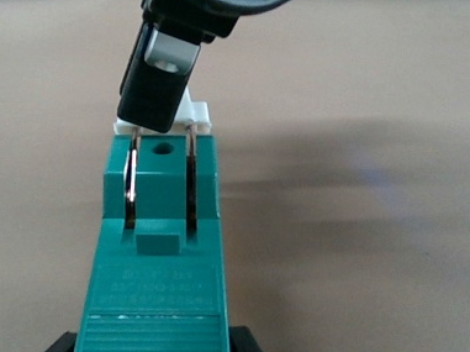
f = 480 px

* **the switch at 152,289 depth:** 14.5 cm
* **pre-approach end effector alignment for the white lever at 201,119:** 1.7 cm right; 8.0 cm up
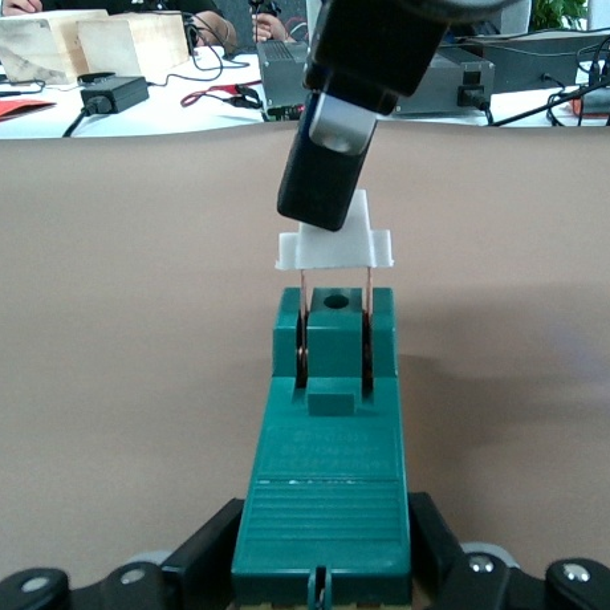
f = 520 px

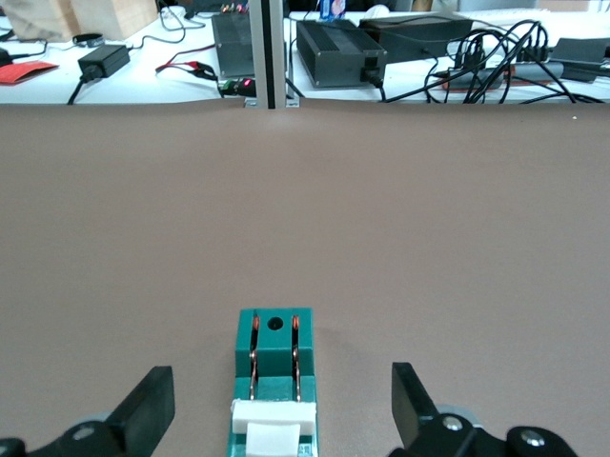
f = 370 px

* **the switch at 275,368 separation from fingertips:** 3.1 cm
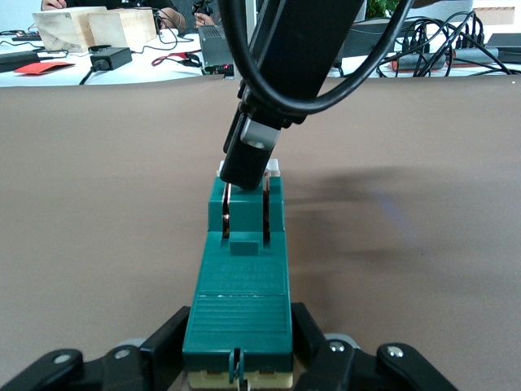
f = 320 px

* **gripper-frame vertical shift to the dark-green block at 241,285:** 2.6 cm up
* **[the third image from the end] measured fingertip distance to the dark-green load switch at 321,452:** 3.3 cm
